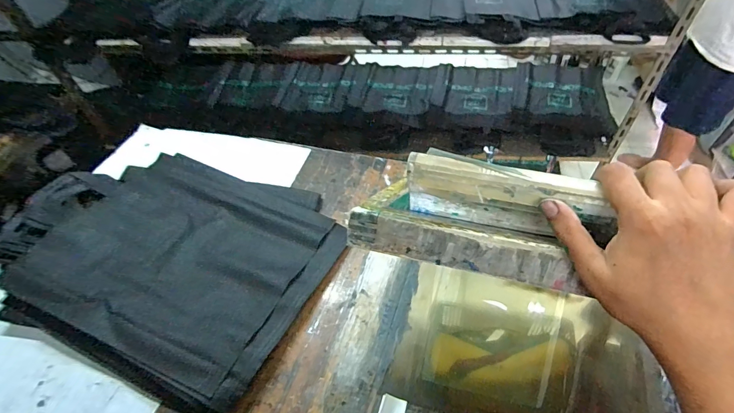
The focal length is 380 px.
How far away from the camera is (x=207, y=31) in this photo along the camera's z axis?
151.3cm

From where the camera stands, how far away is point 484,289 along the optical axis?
662 millimetres

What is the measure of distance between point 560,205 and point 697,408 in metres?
0.164

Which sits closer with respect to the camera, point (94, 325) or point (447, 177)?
point (447, 177)

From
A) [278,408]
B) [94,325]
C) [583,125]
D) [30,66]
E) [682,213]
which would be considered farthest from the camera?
[30,66]

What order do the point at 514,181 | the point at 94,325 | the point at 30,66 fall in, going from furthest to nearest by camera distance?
the point at 30,66 > the point at 94,325 > the point at 514,181

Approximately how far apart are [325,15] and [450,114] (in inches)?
23.54

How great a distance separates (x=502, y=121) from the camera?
148.3 centimetres

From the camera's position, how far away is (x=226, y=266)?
718mm

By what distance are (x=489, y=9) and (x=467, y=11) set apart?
0.081 metres

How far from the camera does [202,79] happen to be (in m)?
1.763

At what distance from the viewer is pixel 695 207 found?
243 millimetres

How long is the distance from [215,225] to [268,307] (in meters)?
0.228

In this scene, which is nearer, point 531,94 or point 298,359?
point 298,359

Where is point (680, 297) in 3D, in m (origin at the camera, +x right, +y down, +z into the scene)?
(0.213, 0.061, 0.237)

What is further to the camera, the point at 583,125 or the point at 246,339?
the point at 583,125

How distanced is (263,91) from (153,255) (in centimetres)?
120.5

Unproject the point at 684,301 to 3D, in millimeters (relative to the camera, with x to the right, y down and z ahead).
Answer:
(215, 64, 236)

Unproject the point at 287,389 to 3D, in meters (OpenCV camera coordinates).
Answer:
(-0.120, 0.281, 0.582)

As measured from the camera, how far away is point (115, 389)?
0.605 metres

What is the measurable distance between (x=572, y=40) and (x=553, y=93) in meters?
0.509

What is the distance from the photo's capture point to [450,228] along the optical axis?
0.327m

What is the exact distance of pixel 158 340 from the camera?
0.617 meters
